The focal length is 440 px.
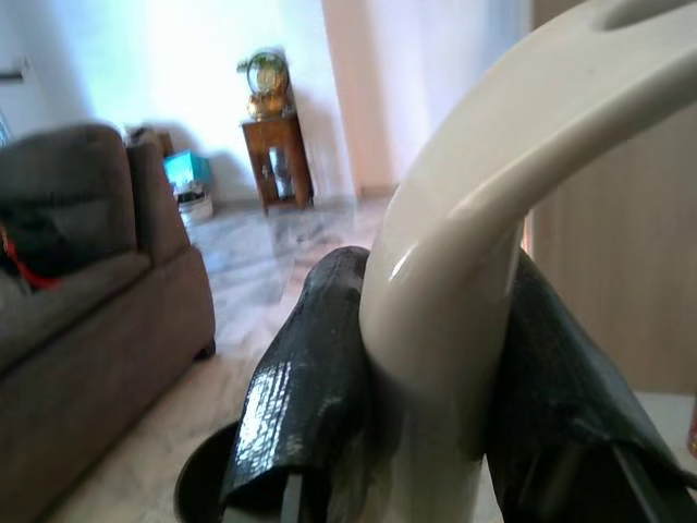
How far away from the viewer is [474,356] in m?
0.06

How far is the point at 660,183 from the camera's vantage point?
908mm

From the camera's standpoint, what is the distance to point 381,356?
0.199ft

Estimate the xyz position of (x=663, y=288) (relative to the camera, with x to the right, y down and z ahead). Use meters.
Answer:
(0.714, 0.072, 0.995)

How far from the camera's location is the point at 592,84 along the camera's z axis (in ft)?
0.21

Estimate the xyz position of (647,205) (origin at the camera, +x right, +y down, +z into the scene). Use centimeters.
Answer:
(63.4, -10.8, 93.2)

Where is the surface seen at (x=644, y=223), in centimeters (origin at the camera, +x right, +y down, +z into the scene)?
(63.9, -7.0, 94.9)

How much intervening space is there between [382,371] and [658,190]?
107.6 centimetres

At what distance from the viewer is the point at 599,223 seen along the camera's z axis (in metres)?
0.98

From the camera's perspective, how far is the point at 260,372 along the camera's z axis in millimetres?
61

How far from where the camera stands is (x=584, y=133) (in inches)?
2.66

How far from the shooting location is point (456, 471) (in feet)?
0.24

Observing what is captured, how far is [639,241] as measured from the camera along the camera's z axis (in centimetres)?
96.7
